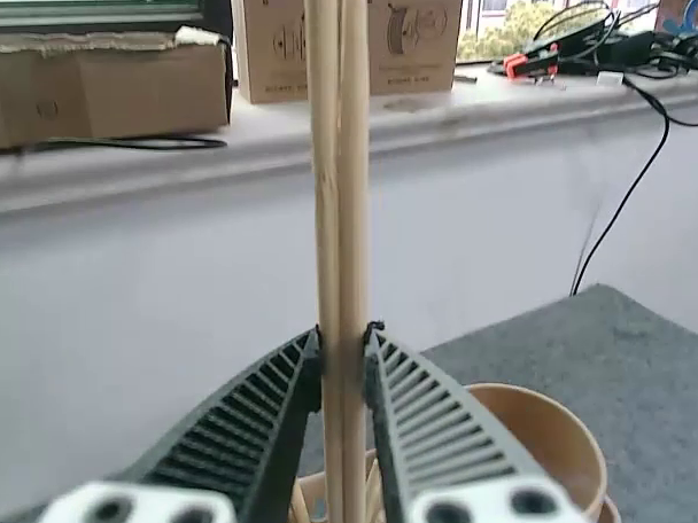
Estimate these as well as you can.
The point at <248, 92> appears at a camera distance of 40.1 cm.
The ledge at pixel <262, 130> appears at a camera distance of 33.8 cm.
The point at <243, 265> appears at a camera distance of 40.2 cm.
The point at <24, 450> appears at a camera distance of 37.3 cm.
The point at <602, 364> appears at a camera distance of 53.3 cm.
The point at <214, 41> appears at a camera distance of 29.1 cm.
